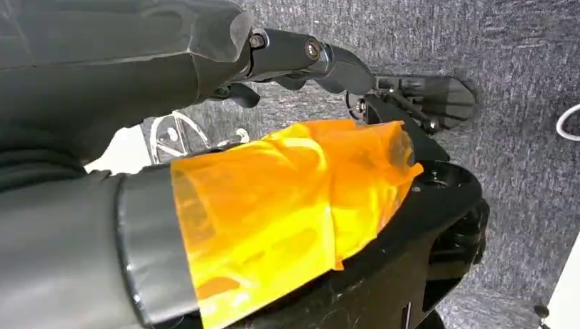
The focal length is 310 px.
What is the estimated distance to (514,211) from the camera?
20.99 inches

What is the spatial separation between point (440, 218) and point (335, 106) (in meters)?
0.49

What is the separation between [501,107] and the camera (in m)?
0.48

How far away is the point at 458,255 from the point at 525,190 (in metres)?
0.43

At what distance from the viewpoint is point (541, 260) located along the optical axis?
0.54 metres

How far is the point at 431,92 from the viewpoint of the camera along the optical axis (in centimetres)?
52.0

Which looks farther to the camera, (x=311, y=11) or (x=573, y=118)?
(x=311, y=11)

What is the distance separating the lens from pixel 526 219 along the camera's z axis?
0.53 meters

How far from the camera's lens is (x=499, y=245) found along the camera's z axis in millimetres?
575

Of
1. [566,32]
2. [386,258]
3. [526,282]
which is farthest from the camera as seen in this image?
[526,282]

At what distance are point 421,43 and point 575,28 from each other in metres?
0.20

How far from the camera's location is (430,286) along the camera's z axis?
20.4cm

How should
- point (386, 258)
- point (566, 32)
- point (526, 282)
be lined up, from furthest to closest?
point (526, 282) > point (566, 32) > point (386, 258)

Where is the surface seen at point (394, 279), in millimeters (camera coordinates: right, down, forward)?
(57, 63, 164)

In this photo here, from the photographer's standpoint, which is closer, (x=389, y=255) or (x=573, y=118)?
(x=389, y=255)

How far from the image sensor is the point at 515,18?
43.3 cm

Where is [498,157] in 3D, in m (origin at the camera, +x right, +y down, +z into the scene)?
(0.359, -0.013, 0.512)

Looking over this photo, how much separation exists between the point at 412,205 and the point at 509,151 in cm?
42.9

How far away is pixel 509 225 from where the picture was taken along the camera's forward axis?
0.55m

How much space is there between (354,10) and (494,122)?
31.0 centimetres

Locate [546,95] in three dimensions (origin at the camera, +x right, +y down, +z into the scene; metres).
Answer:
(0.385, -0.104, 0.445)

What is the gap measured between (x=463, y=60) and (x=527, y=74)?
92 mm

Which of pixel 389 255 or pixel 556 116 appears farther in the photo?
pixel 556 116
